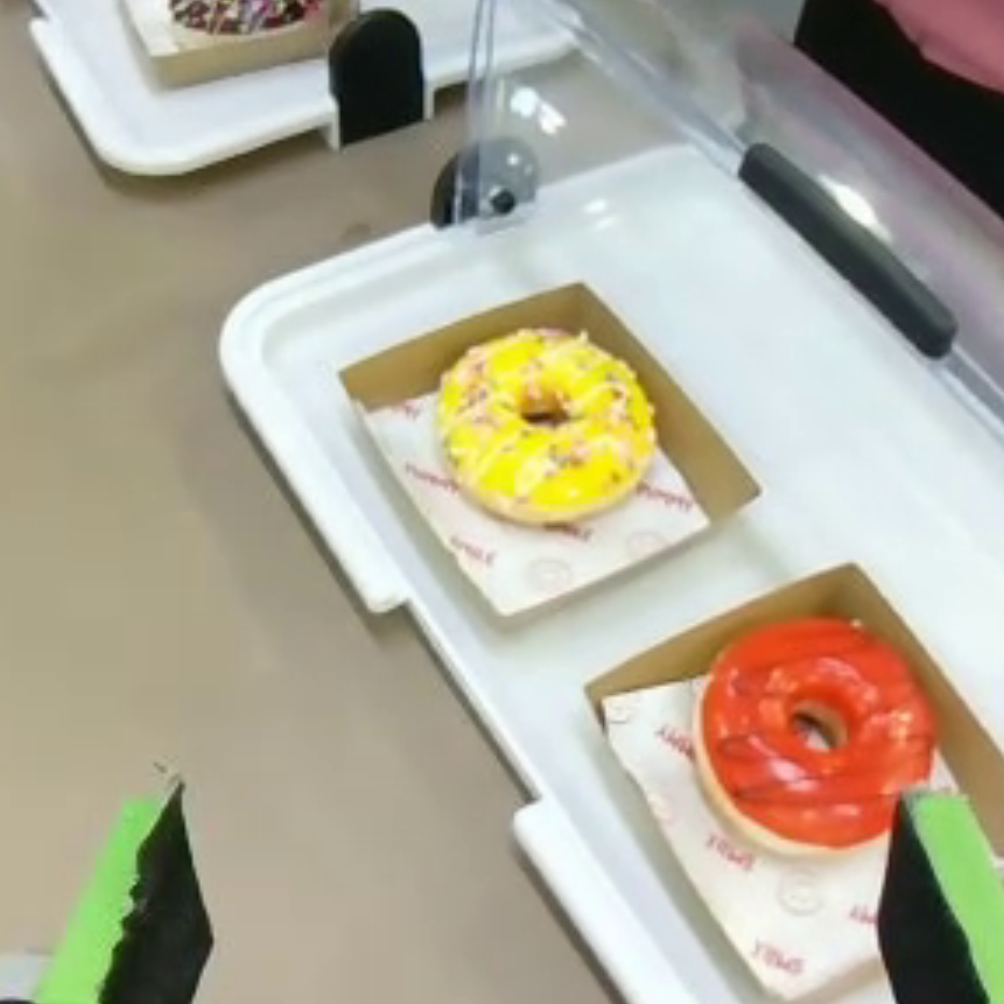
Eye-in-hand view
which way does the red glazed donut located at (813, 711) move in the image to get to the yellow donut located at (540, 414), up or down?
Up
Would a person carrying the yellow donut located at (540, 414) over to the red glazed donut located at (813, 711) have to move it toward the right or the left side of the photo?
Right
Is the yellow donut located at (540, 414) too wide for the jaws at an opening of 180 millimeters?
No
